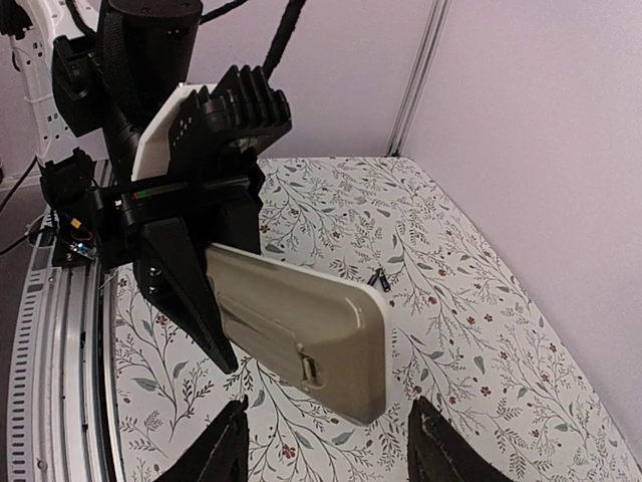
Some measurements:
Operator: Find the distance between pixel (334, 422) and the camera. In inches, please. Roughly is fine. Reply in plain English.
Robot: Pixel (334, 422) sits 14 inches from the camera.
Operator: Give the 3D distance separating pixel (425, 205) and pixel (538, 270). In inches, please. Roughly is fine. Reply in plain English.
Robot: The Euclidean distance from pixel (425, 205) to pixel (538, 270) measures 11 inches.
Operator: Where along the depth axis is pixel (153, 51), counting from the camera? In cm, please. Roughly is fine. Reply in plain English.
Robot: Pixel (153, 51) has a depth from the camera of 15 centimetres.
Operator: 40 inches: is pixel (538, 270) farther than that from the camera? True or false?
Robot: False.
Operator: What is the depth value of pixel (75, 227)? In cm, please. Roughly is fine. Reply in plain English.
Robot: Relative to the camera, pixel (75, 227) sits at a depth of 46 centimetres.
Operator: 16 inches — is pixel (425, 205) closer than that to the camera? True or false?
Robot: False.
